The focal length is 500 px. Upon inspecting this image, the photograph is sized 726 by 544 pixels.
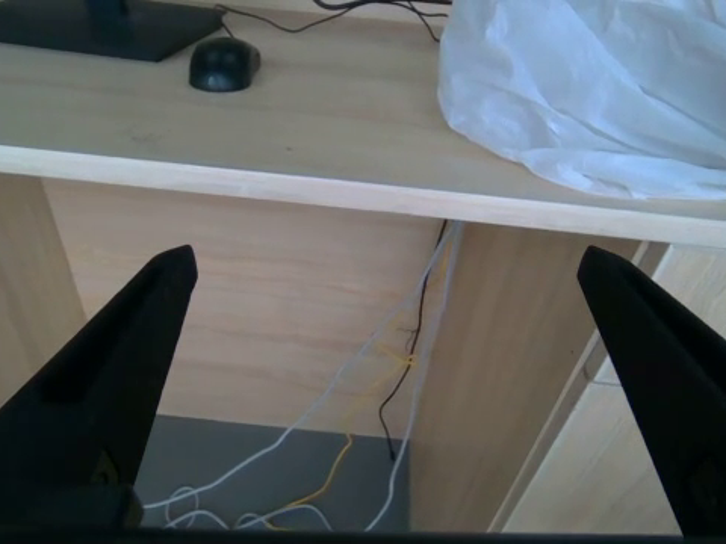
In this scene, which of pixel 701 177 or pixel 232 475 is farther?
pixel 232 475

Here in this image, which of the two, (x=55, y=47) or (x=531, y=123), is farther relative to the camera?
(x=55, y=47)

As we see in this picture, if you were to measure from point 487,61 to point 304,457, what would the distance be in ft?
3.17

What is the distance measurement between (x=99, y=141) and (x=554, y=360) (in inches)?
15.25

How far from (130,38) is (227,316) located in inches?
23.72

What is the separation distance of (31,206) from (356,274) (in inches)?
21.66

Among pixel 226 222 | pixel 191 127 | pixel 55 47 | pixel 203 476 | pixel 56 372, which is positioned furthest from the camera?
pixel 203 476

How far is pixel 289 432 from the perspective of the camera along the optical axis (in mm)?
1124

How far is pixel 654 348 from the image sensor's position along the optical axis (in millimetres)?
97

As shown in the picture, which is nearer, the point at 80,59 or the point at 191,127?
the point at 191,127

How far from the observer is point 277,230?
84.3cm

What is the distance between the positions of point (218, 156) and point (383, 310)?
0.66 metres

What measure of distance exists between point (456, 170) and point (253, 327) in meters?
0.75

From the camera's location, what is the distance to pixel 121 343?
0.09m

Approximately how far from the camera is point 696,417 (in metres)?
0.08

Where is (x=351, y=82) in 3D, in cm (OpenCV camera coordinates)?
(-1.1, -16.7, 43.7)

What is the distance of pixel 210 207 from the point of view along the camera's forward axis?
827 millimetres

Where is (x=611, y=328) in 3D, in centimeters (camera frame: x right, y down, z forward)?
(5.7, 1.3, 11.5)

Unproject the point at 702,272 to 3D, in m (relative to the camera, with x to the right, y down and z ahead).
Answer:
(0.221, 0.001, 0.324)

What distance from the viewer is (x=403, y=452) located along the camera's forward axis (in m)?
1.10

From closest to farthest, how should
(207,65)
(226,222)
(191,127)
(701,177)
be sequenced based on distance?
1. (701,177)
2. (191,127)
3. (207,65)
4. (226,222)

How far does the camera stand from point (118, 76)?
40.2 cm

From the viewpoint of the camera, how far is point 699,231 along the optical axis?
0.990 feet
